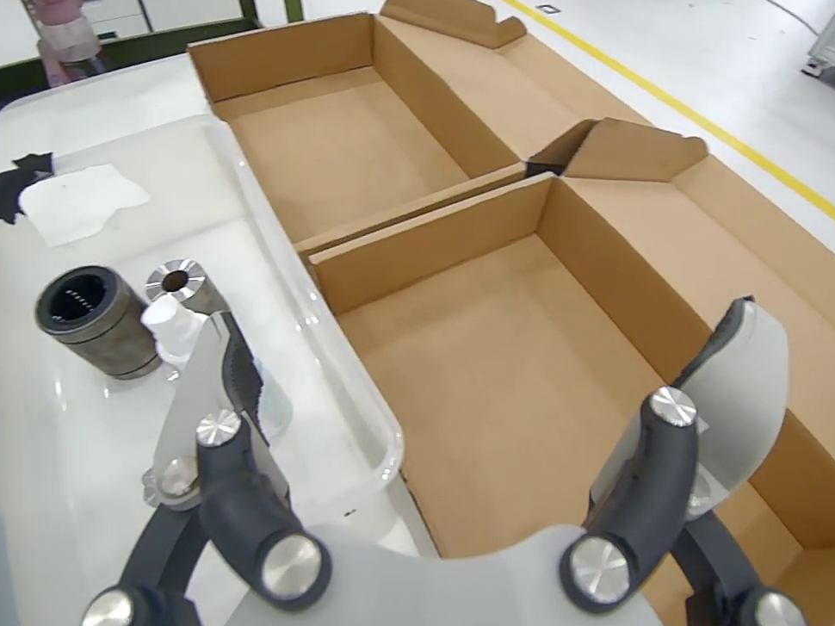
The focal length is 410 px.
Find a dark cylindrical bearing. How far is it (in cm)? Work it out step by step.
Pixel: (96, 321)
Edge pixels: (80, 357), (130, 286)
Size in pixels = √((130 - 80)² + (357 - 286)²) = 87 px
True size ≈ 5.4 cm
Distance from the camera = focal length × true size / size in pixels = 410 × 5.4 / 87 = 25.4 cm
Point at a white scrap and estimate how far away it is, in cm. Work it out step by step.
Pixel: (83, 201)
Edge pixels: (30, 222), (133, 181)
Size in pixels = √((133 - 30)² + (222 - 181)²) = 111 px
True size ≈ 7.6 cm
Distance from the camera = focal length × true size / size in pixels = 410 × 7.6 / 111 = 28.1 cm
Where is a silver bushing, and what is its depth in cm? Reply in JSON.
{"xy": [177, 280], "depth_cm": 28.9}
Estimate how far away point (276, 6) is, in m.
1.939
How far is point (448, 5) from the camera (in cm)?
53.7
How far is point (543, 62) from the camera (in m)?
0.589
